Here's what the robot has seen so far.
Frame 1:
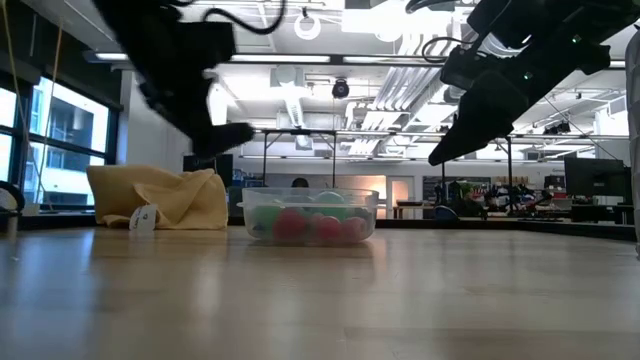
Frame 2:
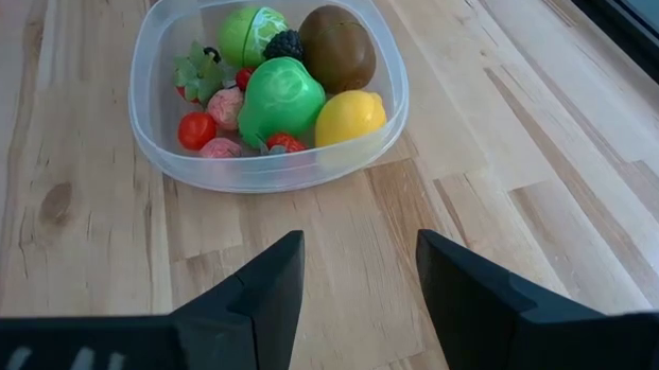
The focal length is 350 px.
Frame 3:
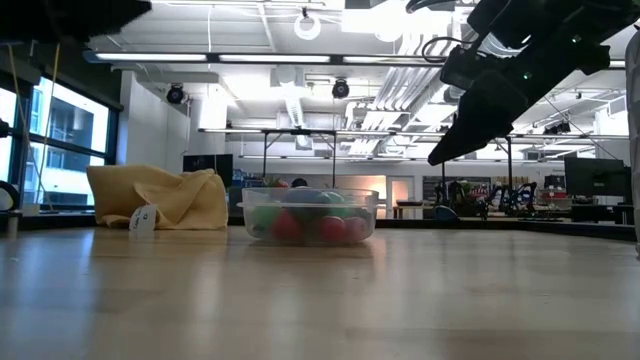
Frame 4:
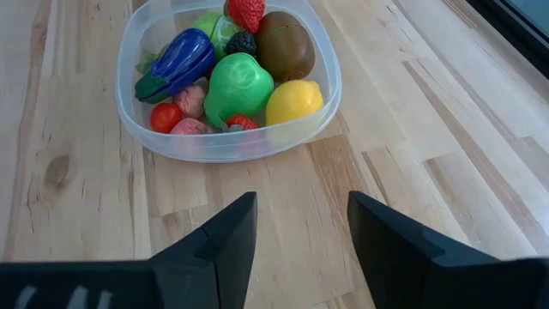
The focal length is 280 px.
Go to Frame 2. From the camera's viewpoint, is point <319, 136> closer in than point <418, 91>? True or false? true
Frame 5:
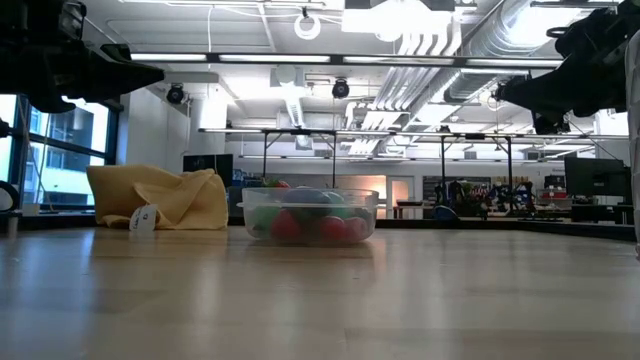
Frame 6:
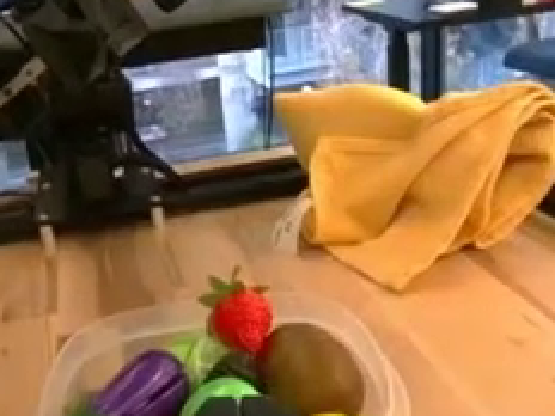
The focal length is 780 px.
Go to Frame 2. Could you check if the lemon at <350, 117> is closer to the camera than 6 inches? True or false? false
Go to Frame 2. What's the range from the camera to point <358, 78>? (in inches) 9.2
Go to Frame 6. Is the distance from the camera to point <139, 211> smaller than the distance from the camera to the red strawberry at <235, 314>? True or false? false
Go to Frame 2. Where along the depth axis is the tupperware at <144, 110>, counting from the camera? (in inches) 8.3
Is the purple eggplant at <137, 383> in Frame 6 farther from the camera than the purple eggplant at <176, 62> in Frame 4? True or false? true
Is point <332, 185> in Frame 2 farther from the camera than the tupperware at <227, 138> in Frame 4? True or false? true
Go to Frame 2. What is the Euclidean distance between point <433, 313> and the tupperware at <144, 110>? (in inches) 7.9
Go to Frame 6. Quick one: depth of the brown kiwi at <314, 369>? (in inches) 14.6
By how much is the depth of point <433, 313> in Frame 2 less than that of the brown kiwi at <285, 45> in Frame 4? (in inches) 5.3
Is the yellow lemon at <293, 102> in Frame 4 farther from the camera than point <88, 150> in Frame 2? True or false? false
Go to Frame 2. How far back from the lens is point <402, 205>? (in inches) 8.9
